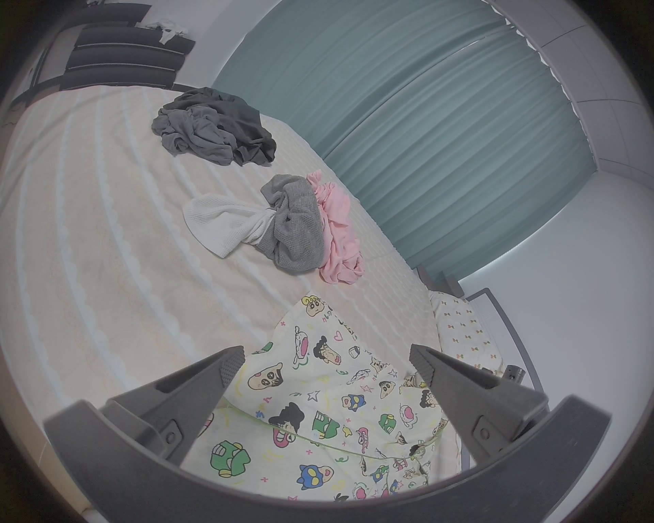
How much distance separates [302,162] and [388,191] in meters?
0.858

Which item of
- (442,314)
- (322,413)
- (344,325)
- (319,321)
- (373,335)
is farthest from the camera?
(442,314)

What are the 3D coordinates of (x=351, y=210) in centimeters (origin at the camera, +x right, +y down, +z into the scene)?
(13.4, -27.1, 91.0)

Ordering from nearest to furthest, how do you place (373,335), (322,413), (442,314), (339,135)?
1. (322,413)
2. (373,335)
3. (442,314)
4. (339,135)

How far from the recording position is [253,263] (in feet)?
0.946

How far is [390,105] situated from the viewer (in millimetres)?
1029

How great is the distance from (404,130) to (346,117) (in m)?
0.462

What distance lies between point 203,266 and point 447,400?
285mm

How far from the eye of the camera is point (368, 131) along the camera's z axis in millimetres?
1181

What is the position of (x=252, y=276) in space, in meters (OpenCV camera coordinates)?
(-0.119, 0.025, 0.274)

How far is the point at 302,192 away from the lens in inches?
12.71

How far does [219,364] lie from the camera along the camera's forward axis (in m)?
0.070

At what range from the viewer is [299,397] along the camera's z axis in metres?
0.210

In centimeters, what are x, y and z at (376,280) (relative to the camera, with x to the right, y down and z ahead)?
(18.5, 7.1, 63.4)

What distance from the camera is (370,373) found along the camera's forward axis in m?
0.331

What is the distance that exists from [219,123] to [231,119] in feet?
0.152

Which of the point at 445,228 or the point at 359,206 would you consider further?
the point at 445,228

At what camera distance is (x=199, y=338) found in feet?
0.554

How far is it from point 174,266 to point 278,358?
0.615 feet

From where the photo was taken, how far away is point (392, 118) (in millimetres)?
1078

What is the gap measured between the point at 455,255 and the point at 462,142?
984mm

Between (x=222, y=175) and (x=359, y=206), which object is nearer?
(x=222, y=175)

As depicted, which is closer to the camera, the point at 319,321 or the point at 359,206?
the point at 319,321
